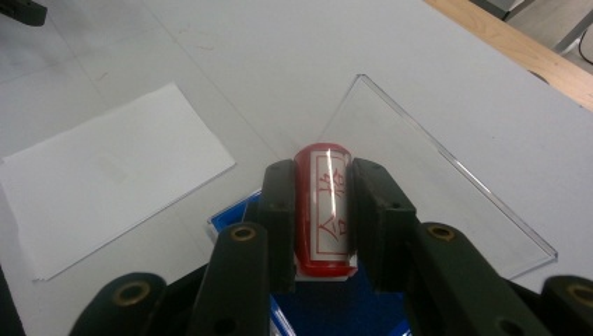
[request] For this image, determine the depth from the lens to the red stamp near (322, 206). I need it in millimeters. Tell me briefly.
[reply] Roughly 95 mm from the viewpoint.
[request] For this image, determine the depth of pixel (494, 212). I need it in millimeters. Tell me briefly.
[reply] Roughly 248 mm from the viewpoint.
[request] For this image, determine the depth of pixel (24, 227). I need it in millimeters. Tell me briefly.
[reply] Roughly 211 mm from the viewpoint.
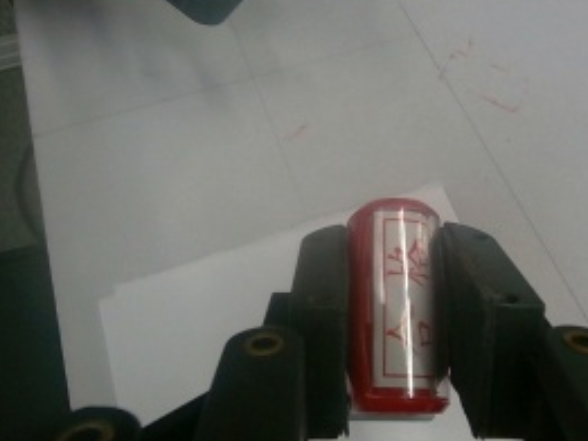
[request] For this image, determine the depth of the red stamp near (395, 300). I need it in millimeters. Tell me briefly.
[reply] Roughly 92 mm from the viewpoint.
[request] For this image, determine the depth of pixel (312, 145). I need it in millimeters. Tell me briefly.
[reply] Roughly 232 mm from the viewpoint.
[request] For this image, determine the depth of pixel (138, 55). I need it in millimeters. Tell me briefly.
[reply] Roughly 263 mm from the viewpoint.
